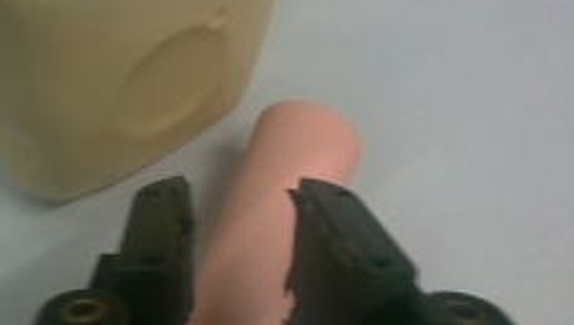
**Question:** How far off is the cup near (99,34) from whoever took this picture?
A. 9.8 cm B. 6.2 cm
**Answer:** A

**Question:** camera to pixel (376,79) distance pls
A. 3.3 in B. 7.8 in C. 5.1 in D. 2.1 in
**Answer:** B

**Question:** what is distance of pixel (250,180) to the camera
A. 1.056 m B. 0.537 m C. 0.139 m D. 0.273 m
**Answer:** C

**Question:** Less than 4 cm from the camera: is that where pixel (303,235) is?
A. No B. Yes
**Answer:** A

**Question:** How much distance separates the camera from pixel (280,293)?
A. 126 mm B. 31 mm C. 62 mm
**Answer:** A

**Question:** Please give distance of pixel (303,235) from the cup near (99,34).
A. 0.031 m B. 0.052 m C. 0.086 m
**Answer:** B

